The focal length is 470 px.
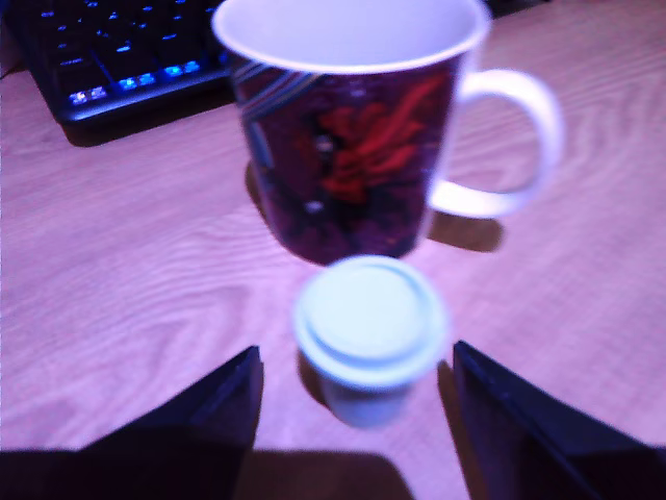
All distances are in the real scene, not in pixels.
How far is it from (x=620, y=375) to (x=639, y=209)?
87 millimetres

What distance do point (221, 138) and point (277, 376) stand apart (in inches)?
5.66

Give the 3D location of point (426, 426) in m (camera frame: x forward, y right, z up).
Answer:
(0.134, 0.026, -0.049)

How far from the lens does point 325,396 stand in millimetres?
137

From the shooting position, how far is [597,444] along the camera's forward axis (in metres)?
0.076

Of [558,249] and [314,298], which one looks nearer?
[314,298]

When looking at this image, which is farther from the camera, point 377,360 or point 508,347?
point 508,347

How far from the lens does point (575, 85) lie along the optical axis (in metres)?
0.274

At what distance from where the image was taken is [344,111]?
0.124 meters

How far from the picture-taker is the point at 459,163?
22.4 cm

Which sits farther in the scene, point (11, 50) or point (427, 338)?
point (11, 50)

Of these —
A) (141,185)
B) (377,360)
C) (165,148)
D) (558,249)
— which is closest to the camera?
(377,360)

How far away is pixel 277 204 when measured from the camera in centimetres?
16.5

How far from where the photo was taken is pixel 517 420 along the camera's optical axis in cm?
8.7

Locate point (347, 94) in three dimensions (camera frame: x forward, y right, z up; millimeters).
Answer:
(120, 3, 41)

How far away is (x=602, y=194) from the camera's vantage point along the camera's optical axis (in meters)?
0.205

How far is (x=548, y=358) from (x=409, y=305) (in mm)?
66

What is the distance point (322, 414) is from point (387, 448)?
0.021 metres

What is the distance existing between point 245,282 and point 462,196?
0.278 feet

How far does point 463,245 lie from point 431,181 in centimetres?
4.0

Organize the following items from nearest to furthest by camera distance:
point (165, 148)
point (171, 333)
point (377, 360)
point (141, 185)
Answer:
point (377, 360)
point (171, 333)
point (141, 185)
point (165, 148)

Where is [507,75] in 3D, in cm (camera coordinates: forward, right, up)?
(13.5, 4.9, 5.1)

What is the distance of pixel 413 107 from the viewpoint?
12.7 centimetres
